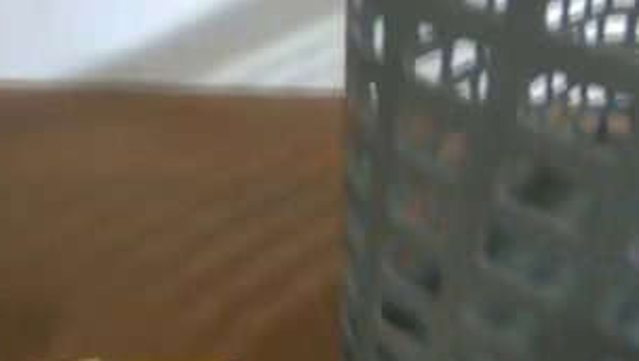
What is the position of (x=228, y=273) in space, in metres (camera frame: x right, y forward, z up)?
(-0.052, 0.390, -0.053)

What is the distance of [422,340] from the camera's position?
212 millimetres

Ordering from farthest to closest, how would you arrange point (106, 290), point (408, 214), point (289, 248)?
point (289, 248) > point (106, 290) > point (408, 214)

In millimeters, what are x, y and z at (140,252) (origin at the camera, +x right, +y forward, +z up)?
(-104, 397, -42)

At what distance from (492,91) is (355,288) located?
0.090m

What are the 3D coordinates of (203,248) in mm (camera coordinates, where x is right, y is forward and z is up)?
(-69, 408, -41)

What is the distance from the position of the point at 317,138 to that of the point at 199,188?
0.125 m

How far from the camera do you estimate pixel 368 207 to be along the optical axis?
20.3cm

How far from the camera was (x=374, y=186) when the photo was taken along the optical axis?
198 millimetres

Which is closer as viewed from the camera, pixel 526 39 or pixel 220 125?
pixel 526 39

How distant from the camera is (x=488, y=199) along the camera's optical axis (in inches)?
6.88

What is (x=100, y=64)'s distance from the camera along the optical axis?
58.9 cm

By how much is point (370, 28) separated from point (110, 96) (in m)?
0.443

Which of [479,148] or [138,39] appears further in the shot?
[138,39]

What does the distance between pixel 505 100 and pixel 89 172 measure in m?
0.367

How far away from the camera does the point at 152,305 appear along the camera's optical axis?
35.9 centimetres

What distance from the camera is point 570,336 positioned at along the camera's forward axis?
17.8cm

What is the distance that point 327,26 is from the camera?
612mm

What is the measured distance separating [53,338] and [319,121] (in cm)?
31.1

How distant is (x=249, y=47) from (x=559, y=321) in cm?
47.2

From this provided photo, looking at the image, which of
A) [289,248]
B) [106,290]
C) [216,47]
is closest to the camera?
[106,290]

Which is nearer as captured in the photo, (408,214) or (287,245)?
(408,214)

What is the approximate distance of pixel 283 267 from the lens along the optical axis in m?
0.400
